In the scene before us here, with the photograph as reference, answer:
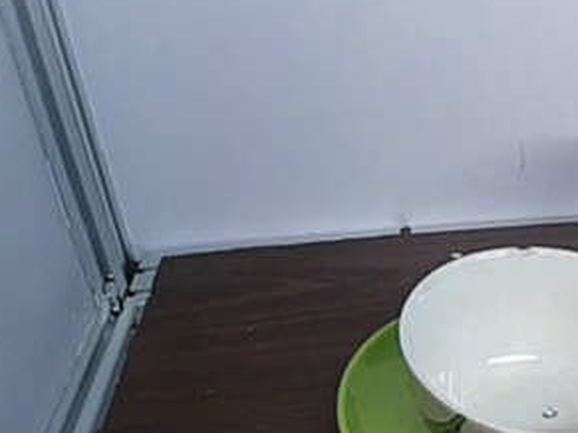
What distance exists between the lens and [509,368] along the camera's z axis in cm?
29.0

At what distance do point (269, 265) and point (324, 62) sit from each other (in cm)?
14.2

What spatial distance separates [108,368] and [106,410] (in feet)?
0.113

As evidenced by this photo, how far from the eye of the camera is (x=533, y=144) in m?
0.461

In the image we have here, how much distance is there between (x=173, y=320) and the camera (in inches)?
15.78

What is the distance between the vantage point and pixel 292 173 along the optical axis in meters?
0.480

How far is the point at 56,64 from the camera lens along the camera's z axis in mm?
430

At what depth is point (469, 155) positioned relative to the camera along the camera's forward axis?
0.467 meters

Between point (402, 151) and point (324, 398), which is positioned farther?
point (402, 151)

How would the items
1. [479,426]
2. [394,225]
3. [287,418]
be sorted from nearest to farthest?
[479,426], [287,418], [394,225]

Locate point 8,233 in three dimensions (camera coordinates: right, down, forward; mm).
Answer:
(-167, 8, 375)

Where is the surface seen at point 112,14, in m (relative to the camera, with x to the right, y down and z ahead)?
(-0.116, -0.140, 0.432)

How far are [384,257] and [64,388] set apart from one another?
0.741 feet

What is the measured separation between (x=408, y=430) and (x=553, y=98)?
0.905 feet

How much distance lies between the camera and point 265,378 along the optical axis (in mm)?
344

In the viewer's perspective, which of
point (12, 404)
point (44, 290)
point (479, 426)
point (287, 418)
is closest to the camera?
point (479, 426)

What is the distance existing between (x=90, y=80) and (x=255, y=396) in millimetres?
256

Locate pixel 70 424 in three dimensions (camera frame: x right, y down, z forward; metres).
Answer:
(-0.127, 0.121, 0.362)

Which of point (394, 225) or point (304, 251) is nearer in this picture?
point (304, 251)

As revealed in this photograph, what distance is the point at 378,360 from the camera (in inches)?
12.58

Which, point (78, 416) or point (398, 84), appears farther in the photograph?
point (398, 84)

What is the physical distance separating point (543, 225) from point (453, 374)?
0.220m

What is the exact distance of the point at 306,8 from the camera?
16.86 inches
